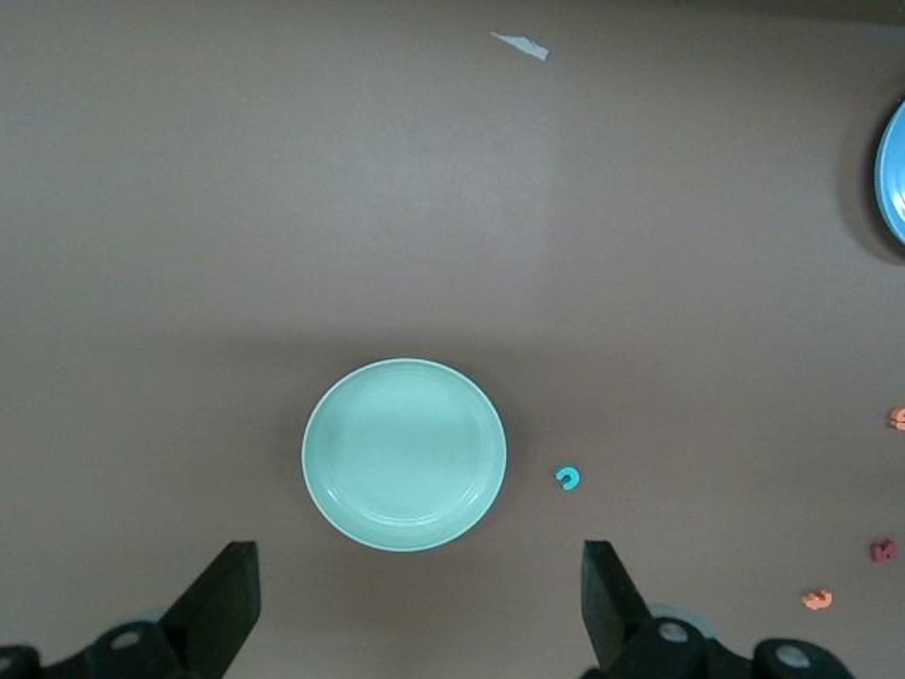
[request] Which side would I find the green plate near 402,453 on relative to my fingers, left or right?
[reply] Left
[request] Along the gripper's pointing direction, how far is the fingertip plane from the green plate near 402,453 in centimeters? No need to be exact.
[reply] Approximately 38cm
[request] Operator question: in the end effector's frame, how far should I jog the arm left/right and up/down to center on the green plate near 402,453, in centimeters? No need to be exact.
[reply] Left 5cm; down 8cm
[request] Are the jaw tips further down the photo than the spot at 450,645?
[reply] No
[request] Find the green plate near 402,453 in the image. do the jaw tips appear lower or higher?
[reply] Lower
